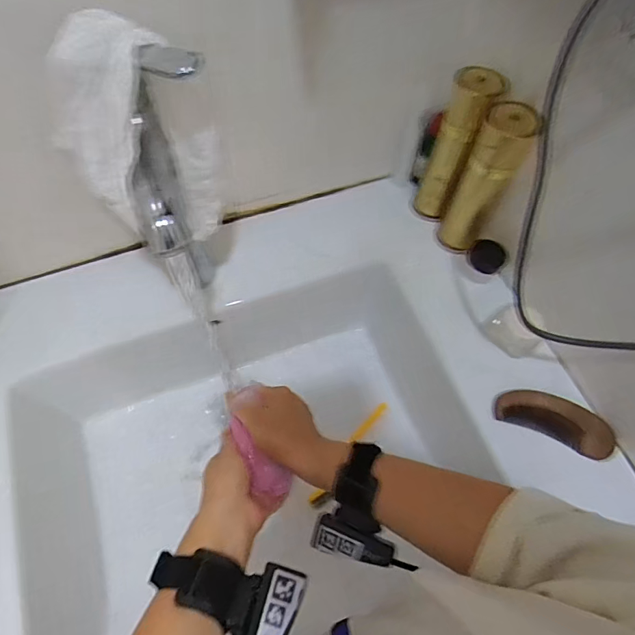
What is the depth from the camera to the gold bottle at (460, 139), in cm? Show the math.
Edge pixels: (493, 69), (416, 213)
True size parallel to the image plane: about 19.4 cm
Apparent size = sqrt((493 - 416)^2 + (213 - 69)^2) = 163 px
Focal length: about 440 px
Distance = focal length * true size / apparent size = 440 * 19.4 / 163 = 52.4 cm
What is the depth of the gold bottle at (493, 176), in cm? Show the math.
Edge pixels: (522, 102), (457, 252)
True size parallel to the image plane: about 18.5 cm
Apparent size = sqrt((522 - 457)^2 + (252 - 102)^2) = 163 px
Distance = focal length * true size / apparent size = 440 * 18.5 / 163 = 49.9 cm
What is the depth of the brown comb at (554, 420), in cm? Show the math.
Edge pixels: (497, 395), (617, 446)
True size parallel to the image plane: about 13.8 cm
Apparent size = sqrt((617 - 497)^2 + (446 - 395)^2) = 130 px
Distance = focal length * true size / apparent size = 440 * 13.8 / 130 = 46.7 cm
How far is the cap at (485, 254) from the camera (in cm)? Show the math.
Edge pixels: (467, 257), (507, 257)
True size parallel to the image plane: about 5.0 cm
Apparent size = 507 - 467 = 40 px
Distance = focal length * true size / apparent size = 440 * 5.0 / 40 = 55.0 cm
